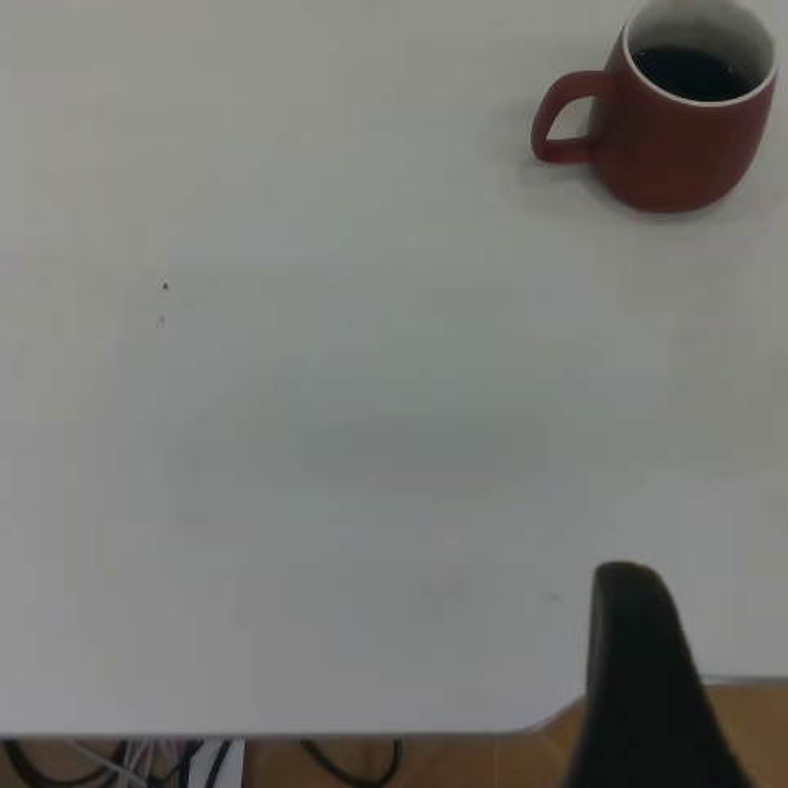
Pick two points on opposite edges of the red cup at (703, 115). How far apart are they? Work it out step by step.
Real span ≈ 9.1 cm
Endpoints: (606, 64), (758, 144)
Span in the image = √((758 − 606)² + (144 − 64)²) = 172 px
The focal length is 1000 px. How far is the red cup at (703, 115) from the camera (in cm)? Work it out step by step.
Depth = focal length × real span / span in the image = 1000 × 9.1 / 172 = 52.9 cm
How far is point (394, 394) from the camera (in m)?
0.527
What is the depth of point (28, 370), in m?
0.536
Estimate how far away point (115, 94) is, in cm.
61.8
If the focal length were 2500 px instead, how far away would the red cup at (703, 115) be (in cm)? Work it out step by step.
Depth = focal length × real span / span in the image = 2500 × 9.1 / 172 = 132.3 cm
